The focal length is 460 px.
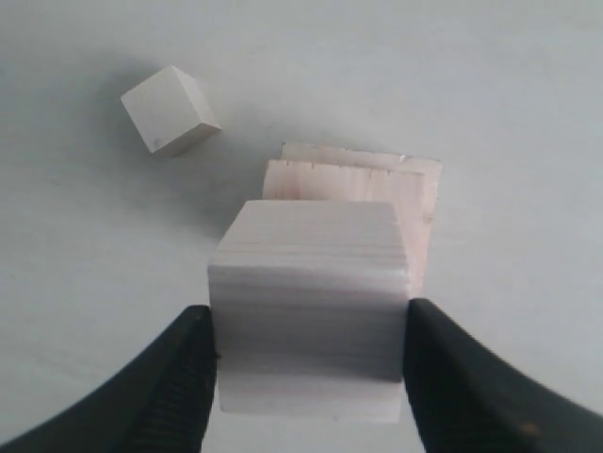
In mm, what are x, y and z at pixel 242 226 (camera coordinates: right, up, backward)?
(-16, -5, -131)

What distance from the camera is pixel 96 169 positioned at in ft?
1.115

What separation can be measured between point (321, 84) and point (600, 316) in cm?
22.9

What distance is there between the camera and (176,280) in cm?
33.3

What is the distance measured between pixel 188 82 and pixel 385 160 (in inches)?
5.94

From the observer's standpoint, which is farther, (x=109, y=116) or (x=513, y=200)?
(x=109, y=116)

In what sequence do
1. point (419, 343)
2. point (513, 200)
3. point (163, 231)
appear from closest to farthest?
1. point (419, 343)
2. point (513, 200)
3. point (163, 231)

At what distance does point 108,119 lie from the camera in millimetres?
337

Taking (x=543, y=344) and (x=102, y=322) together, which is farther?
(x=102, y=322)

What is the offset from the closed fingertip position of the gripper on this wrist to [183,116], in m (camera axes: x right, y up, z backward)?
(-0.074, 0.091, -0.169)

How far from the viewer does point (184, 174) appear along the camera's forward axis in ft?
1.082

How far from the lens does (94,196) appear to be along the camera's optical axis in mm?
341

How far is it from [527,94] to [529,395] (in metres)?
0.264

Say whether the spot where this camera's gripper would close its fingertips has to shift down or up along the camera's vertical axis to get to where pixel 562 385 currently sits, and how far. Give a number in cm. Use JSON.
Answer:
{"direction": "down", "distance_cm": 7.8}

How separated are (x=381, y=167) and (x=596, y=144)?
0.154m

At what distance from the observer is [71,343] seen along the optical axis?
1.143ft

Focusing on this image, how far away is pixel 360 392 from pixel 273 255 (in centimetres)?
4.1

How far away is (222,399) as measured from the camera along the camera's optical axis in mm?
81

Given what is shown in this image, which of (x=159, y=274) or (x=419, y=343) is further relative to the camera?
(x=159, y=274)

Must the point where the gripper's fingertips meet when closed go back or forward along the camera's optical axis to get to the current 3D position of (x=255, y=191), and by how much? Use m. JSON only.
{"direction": "forward", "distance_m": 0.202}

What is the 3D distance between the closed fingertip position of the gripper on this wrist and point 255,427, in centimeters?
24.2

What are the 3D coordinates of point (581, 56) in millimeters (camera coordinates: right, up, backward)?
(172, 93, -287)

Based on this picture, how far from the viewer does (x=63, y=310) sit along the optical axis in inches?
13.71

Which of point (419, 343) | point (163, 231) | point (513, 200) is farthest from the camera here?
point (163, 231)

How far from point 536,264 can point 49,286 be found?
34.1 centimetres

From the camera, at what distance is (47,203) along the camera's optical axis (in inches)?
13.66

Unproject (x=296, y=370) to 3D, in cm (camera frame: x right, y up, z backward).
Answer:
(-0.1, -4.1, -11.7)
